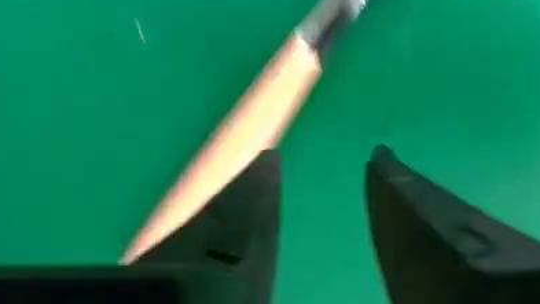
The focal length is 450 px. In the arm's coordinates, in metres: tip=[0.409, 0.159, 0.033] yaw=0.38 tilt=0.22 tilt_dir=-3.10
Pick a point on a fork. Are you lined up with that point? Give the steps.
Fork: at (265, 114)
Going straight down, the gripper lands at: (346, 132)
Error right in the image: about -0.025 m
Error up in the image: about 0.006 m
Image right, in the arm's axes = (cos(yaw), sin(yaw)) = (cos(0.38), sin(0.38)) = (0.929, 0.371)
Image up, in the arm's axes = (-sin(yaw), cos(yaw)) = (-0.371, 0.929)
Move = error right * image right + error up * image up = -0.025 * (0.929, 0.371) + 0.006 * (-0.371, 0.929) = (-0.025, -0.004) m
New position = tip + move = (0.409, 0.159) + (-0.025, -0.004) = (0.384, 0.155) m
Distance to move = sqrt((-0.025)^2 + (-0.004)^2) = 0.025 m
Lined up (within 0.02 m)? 0.025 >= 0.02, so no
